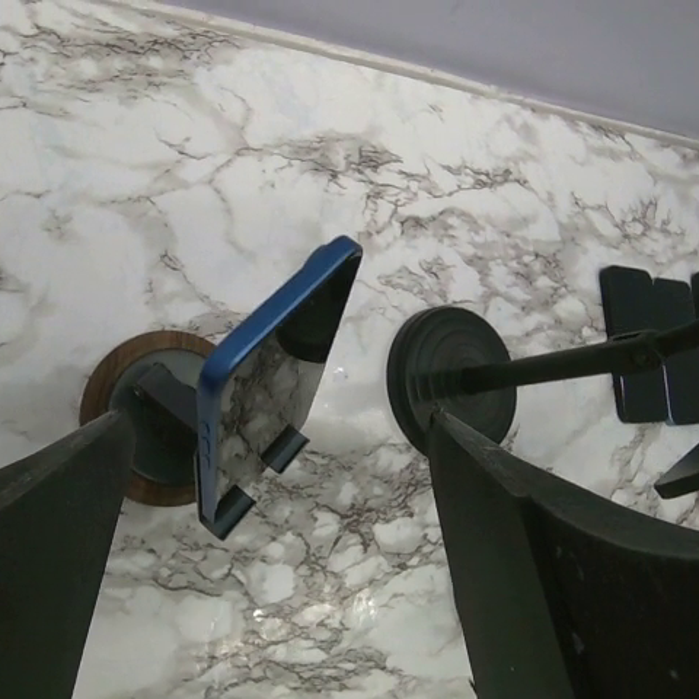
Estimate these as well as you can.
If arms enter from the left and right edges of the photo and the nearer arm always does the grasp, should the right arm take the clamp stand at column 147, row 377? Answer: no
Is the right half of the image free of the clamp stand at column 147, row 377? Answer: yes
